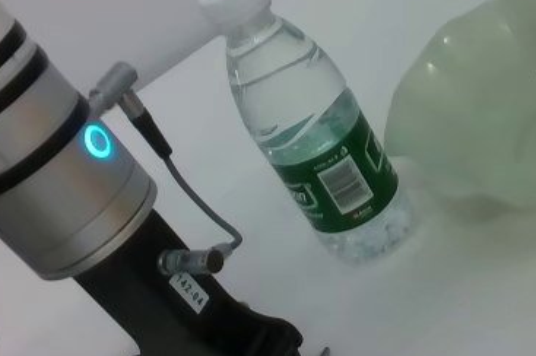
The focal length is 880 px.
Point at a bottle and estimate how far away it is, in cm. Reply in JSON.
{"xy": [297, 105], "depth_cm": 46.2}
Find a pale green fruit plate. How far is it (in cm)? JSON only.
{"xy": [475, 111], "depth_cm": 55.6}
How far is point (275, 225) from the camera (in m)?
0.589
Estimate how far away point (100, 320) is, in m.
0.591
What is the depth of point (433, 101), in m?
0.546
